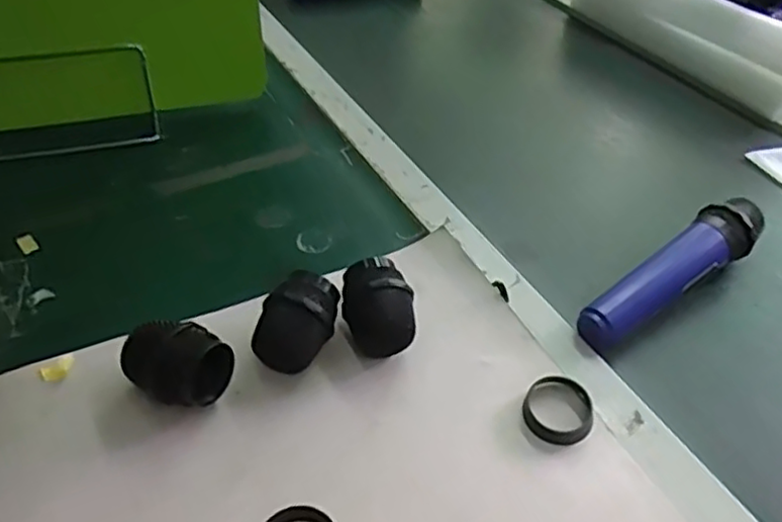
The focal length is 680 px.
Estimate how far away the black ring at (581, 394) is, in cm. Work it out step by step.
Edge pixels: (522, 410), (593, 410)
Physical size ~ 4.5 cm
Size in pixels = 593 - 522 = 71 px
Distance = focal length * physical size / size in pixels = 680 * 4.5 / 71 = 43.1 cm
